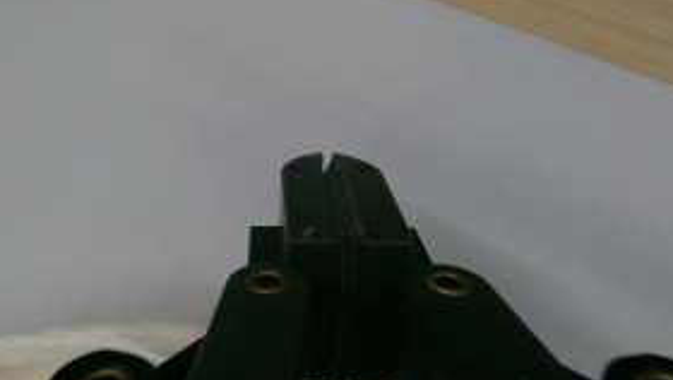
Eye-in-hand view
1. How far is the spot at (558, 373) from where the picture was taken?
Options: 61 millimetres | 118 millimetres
61 millimetres
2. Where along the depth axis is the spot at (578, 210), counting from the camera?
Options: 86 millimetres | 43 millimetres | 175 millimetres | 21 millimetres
175 millimetres
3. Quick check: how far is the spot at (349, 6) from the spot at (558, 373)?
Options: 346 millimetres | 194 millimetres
194 millimetres
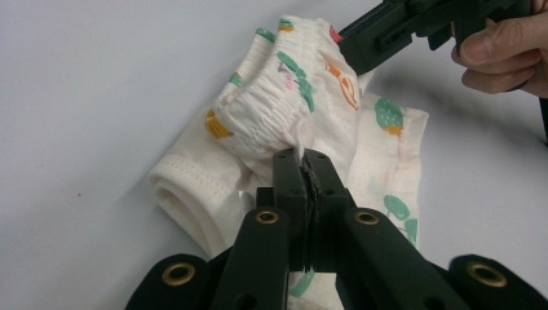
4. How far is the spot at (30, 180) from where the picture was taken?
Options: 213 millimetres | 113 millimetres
113 millimetres
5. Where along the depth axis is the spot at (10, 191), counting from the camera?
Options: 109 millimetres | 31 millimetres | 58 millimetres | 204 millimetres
109 millimetres
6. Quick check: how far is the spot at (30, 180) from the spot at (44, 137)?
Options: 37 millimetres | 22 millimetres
22 millimetres
